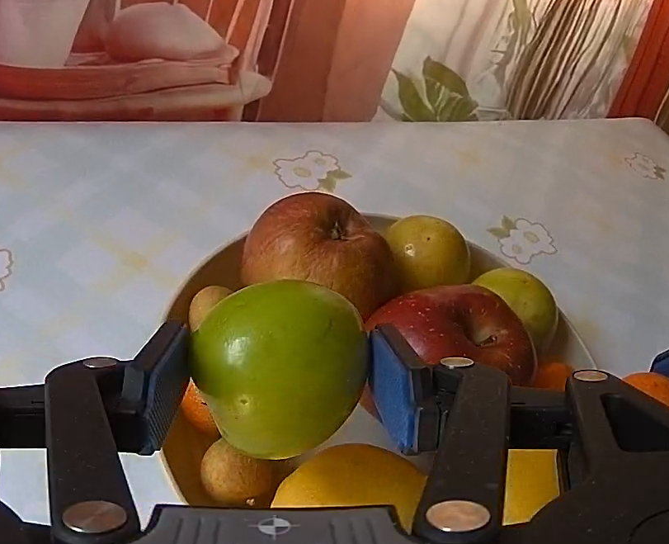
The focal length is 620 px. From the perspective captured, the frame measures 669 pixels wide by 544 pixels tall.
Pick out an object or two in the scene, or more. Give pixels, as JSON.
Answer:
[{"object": "white fruit-filled bowl", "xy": [577, 333]}]

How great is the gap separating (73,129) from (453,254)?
0.757 ft

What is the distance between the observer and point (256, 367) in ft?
0.439

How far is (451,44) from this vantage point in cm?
52.5

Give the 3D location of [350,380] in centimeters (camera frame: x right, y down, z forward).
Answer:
(0.4, 2.5, 13.9)

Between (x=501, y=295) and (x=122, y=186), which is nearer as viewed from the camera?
(x=501, y=295)

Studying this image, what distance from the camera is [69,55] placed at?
1.306 feet

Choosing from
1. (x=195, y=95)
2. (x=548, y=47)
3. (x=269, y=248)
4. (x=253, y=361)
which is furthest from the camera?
(x=548, y=47)

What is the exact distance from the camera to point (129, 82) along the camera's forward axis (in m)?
0.432

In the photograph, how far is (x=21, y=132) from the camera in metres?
0.322

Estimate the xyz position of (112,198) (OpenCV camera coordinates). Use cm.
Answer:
(-11.5, -3.7, 30.4)

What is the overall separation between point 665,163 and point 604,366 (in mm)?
280

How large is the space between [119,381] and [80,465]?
0.101 feet

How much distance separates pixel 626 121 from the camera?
1.760 feet

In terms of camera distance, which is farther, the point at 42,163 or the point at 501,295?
the point at 42,163

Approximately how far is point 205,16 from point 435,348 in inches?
12.77

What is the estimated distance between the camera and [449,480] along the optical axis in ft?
0.238

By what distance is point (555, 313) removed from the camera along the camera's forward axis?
0.267 metres
